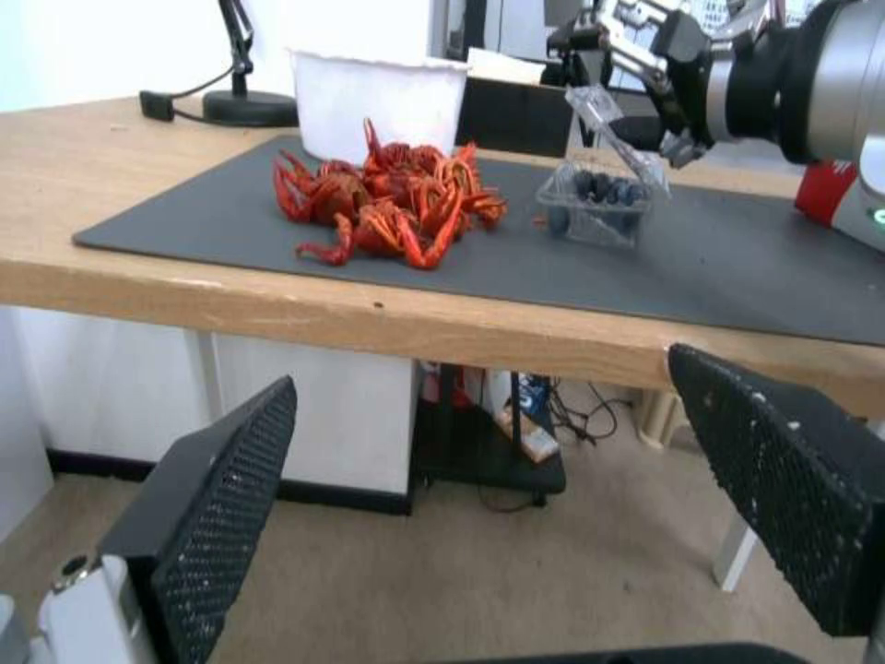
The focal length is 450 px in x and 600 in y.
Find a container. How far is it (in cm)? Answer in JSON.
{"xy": [410, 102], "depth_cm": 47.9}
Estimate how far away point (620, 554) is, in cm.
115.9
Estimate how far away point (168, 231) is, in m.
0.312
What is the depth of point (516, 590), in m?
1.060
